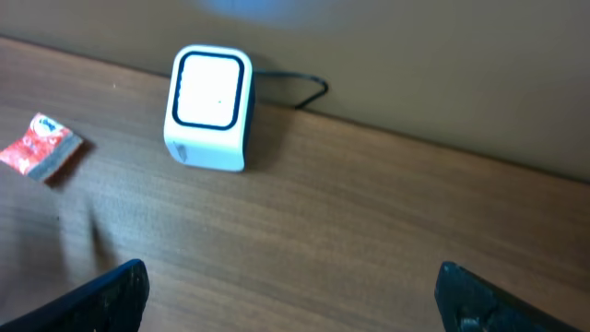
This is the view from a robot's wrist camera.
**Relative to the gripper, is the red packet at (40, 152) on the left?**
Yes.

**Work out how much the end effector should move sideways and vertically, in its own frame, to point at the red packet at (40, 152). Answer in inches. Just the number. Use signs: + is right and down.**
(-11.6, 2.3)

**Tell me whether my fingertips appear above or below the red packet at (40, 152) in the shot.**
Below.

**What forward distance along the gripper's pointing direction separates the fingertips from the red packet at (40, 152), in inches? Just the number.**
9.6

